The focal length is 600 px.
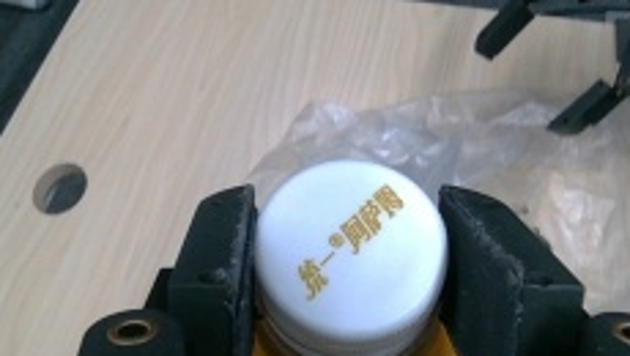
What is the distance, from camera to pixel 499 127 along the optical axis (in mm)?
430

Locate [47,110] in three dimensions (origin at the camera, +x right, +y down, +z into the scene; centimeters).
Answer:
(-24.7, -6.2, 54.1)

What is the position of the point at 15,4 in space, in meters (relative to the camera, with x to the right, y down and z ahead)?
(-0.806, -0.467, 1.578)

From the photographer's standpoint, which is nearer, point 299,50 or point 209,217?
point 209,217

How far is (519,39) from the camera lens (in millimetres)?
510

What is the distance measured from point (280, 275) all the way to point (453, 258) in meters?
0.029

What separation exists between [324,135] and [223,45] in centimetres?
15.8

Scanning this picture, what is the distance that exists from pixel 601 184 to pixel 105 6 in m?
0.479

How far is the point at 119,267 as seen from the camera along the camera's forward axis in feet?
1.500

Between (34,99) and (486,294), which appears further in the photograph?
(34,99)

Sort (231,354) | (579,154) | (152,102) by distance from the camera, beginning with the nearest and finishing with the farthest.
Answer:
(231,354) < (579,154) < (152,102)

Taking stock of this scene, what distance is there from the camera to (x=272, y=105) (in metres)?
0.512

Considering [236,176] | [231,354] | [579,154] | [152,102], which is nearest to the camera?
[231,354]

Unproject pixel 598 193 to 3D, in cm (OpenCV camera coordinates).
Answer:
(20.1, 1.1, 42.8)

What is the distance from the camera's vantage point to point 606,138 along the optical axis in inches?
17.13

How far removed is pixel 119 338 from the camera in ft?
0.223

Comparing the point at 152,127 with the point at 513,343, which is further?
the point at 152,127

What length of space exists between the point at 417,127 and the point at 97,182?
0.269m

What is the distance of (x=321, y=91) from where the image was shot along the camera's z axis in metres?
0.510

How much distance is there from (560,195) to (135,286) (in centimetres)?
32.1

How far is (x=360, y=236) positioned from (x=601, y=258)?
0.373 metres

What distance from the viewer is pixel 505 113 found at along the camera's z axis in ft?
1.496

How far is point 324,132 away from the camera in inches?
18.14
